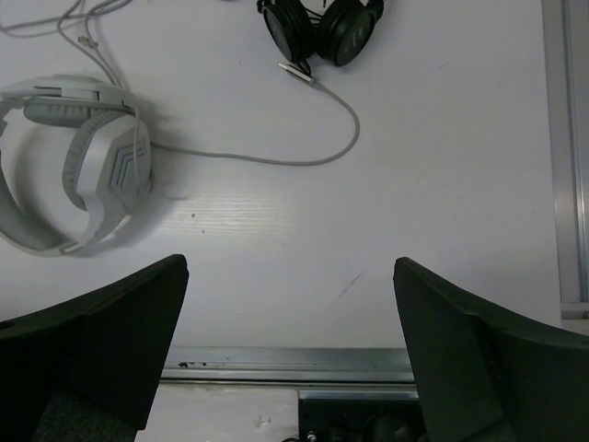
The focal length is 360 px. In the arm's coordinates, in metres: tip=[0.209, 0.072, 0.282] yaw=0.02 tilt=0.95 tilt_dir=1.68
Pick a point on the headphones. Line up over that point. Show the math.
Headphones: pixel (103, 180)
Spot straight below the gripper: (330, 251)
Error right in the image ≈ -0.219 m
Error up in the image ≈ 0.071 m
Image right, in the arm's axes = (cos(yaw), sin(yaw)) = (cos(0.02), sin(0.02)) = (1.000, 0.020)
Image up, in the arm's axes = (-sin(yaw), cos(yaw)) = (-0.020, 1.000)
Move = error right · image right + error up · image up = -0.219 · (1.000, 0.020) + 0.071 · (-0.020, 1.000) = (-0.220, 0.067) m
Goal = tip + move = (0.209, 0.072) + (-0.220, 0.067) = (-0.011, 0.139) m
Length of the move = √((-0.220)² + 0.067²) = 0.230 m
Lined up before moving (within 0.02 m)? 0.230 ≥ 0.02, so no
